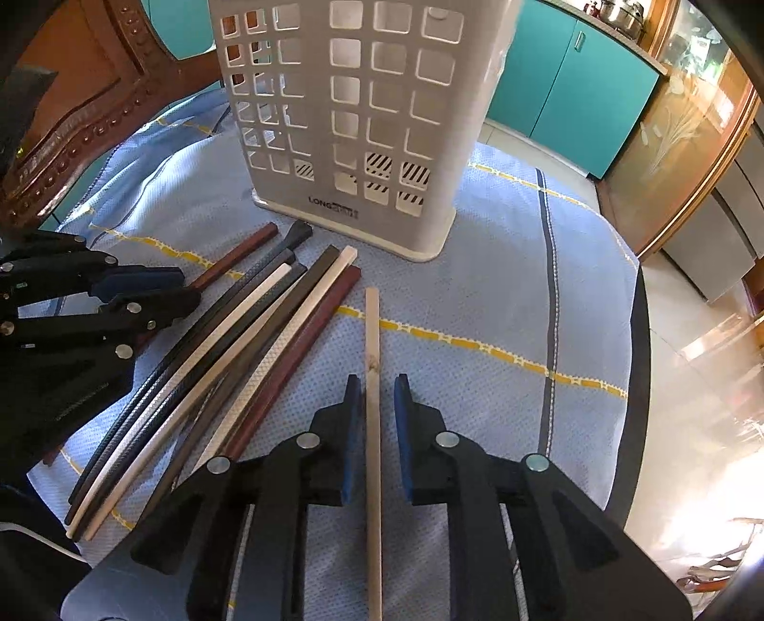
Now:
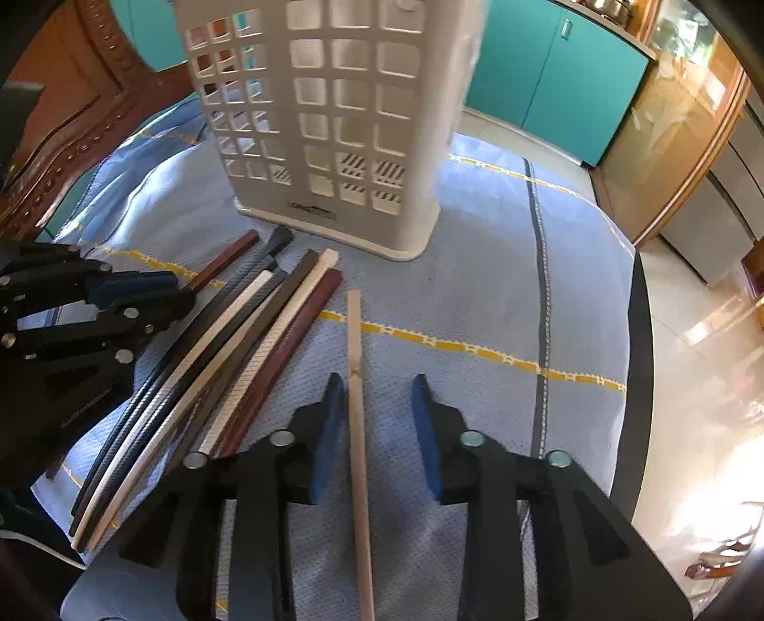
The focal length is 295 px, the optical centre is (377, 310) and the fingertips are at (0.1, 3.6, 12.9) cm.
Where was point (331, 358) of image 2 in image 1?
[348, 353]
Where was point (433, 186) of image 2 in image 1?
[454, 190]
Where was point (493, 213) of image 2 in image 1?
[506, 220]
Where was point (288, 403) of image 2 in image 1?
[304, 396]
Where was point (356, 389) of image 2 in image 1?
[372, 384]
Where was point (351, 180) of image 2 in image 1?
[376, 179]
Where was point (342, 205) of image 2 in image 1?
[364, 204]
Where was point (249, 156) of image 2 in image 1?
[273, 149]
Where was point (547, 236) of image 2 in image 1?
[557, 245]
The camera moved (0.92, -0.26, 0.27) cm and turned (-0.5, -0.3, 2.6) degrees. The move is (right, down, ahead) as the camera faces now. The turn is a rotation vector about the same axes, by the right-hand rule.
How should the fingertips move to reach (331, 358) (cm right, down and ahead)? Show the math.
Same point in image 1: (348, 353)
Lens distortion: small
Without the rotation = (348, 353) rotated by (0.5, 0.3, -2.6) degrees = (352, 352)
Shift in x = 352 - 331 = 21 px
Pixels from centre = 352 - 377 = -25 px
Depth = (focal length · move right - pixels from centre · move ahead) / shift = (295 · 0.92 - (-25) · 0.27) / 21 = (271.4 - (-6.75)) / 21 = 278.15 / 21 = 13.2 cm
Right of the camera = (x - centre x) · depth / focal length = (331 - 377) · 13.2 / 295 = -2.1 cm
Down from the camera = (y - centre y) · depth / focal length = (358 - 310) · 13.2 / 295 = 2.1 cm
Offset = (right, down, depth) - fingertips = (-2.1, 2.1, 13.2) - (0.1, 3.6, 12.9) = (-2.2, -1.5, 0.3) cm
Between the fingers? maybe
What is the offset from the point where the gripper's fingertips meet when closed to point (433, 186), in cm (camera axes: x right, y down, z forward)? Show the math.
Same point in image 1: (454, 190)
Lens distortion: too large to triangulate
Depth ≈ 12.6 cm
Right of the camera ≈ 2.6 cm
Down from the camera ≈ -5.7 cm
Offset = (right, down, depth) - fingertips = (2.6, -5.7, 12.6) - (0.1, 3.6, 12.9) = (2.5, -9.3, -0.3) cm
Between the fingers? no
